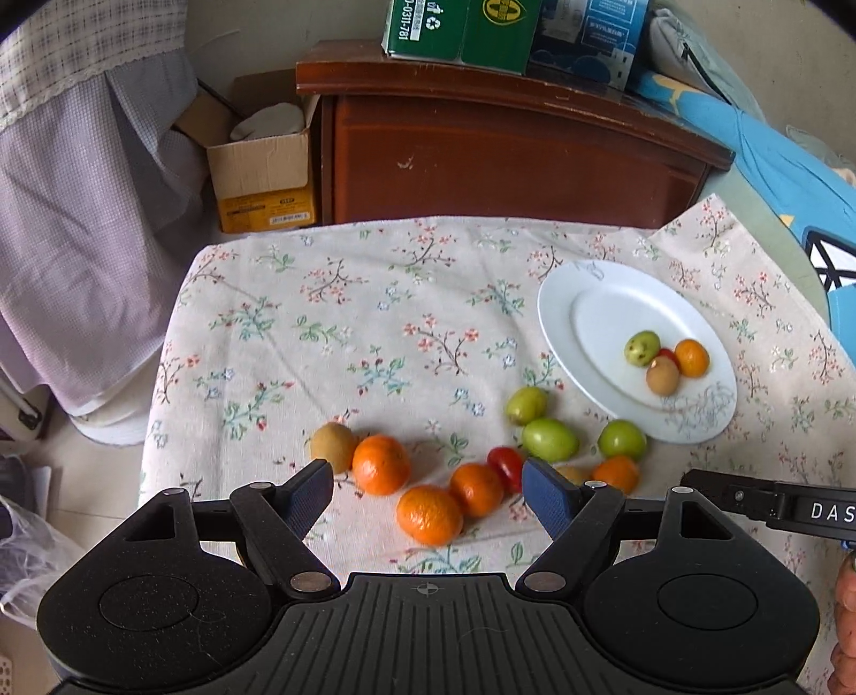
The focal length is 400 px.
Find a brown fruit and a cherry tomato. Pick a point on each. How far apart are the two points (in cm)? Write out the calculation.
Brown fruit: at (332, 446), depth ≈ 20.2 cm
Cherry tomato: at (506, 465), depth ≈ 21.5 cm
Difference across the image ≈ 9.4 cm
Depth difference = 21.5 - 20.2 = 1.3 cm
Distance = √(difference across the image² + depth difference²) = √(9.4² + 1.3²) = 9.5 cm
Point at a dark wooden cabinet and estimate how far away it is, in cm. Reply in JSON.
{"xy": [509, 155], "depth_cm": 33.3}
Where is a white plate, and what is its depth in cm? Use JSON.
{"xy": [562, 299], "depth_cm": 32.2}
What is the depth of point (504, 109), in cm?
29.2
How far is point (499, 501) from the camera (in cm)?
20.2
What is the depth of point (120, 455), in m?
0.503
